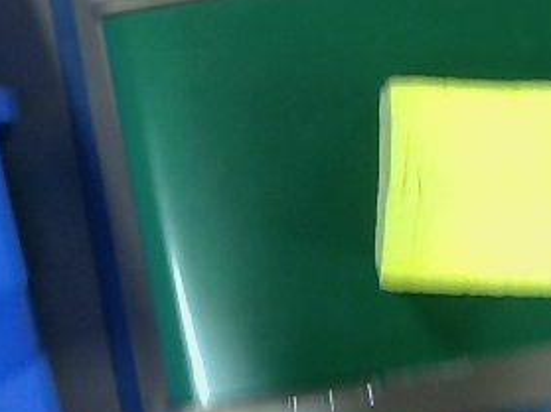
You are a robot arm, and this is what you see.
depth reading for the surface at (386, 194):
31.1 centimeters.
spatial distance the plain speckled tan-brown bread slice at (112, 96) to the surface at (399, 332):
Plain speckled tan-brown bread slice not found.
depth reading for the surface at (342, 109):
32.2 centimeters.
